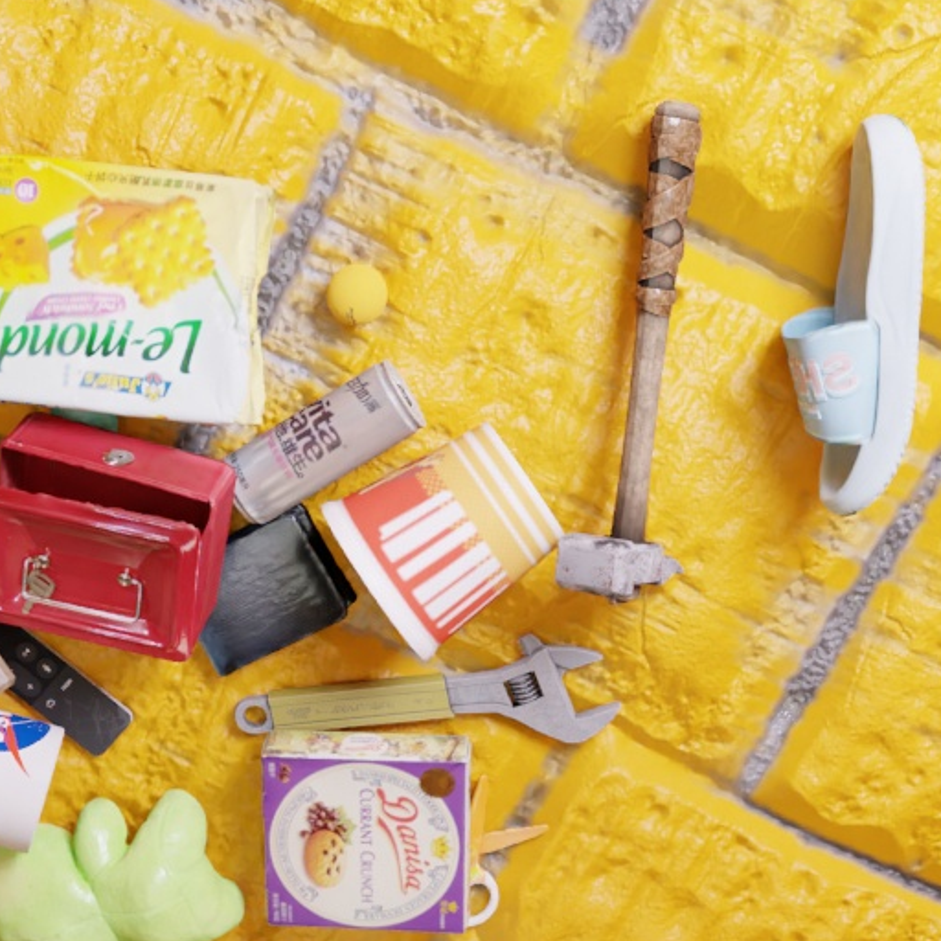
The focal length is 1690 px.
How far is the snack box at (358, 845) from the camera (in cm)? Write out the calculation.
Opposite edges: (263, 832), (471, 832)
Actual span ~ 15.0 cm
Span in the image = 471 - 263 = 208 px
Depth = focal length * actual span / span in the image = 1690 * 15.0 / 208 = 121.9 cm
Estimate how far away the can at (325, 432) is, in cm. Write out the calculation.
Opposite edges: (234, 501), (412, 393)
Actual span ~ 14.0 cm
Span in the image = sqrt((412 - 234)**2 + (501 - 393)**2) = 208 px
Depth = focal length * actual span / span in the image = 1690 * 14.0 / 208 = 113.8 cm
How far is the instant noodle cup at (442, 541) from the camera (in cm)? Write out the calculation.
Opposite edges: (362, 586), (525, 472)
Actual span ~ 13.2 cm
Span in the image = sqrt((525 - 362)**2 + (586 - 472)**2) = 199 px
Depth = focal length * actual span / span in the image = 1690 * 13.2 / 199 = 112.1 cm
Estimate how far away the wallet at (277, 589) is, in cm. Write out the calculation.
Opposite edges: (199, 639), (342, 571)
Actual span ~ 11.1 cm
Span in the image = sqrt((342 - 199)**2 + (639 - 571)**2) = 158 px
Depth = focal length * actual span / span in the image = 1690 * 11.1 / 158 = 118.7 cm
